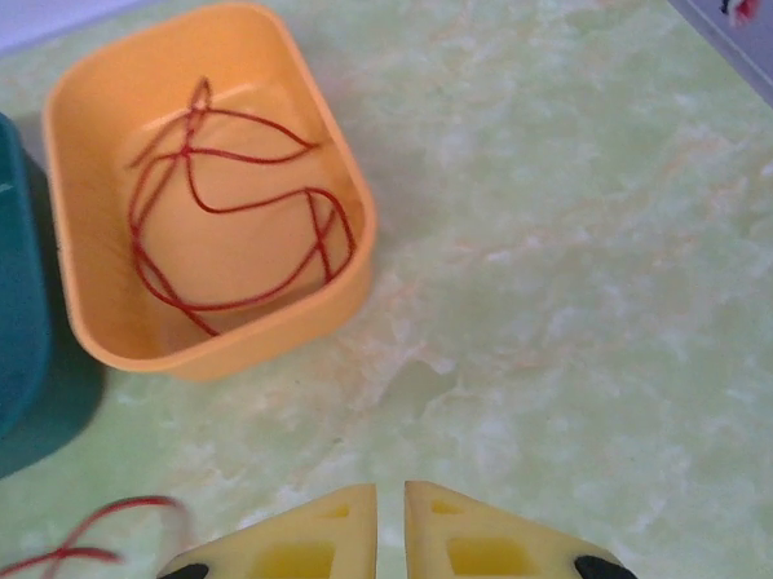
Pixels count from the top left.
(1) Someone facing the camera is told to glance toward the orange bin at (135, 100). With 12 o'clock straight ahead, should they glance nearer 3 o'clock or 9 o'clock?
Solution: 3 o'clock
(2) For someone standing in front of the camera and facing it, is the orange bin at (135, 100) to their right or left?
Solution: right
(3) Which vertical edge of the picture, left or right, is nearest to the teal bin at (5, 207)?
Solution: left
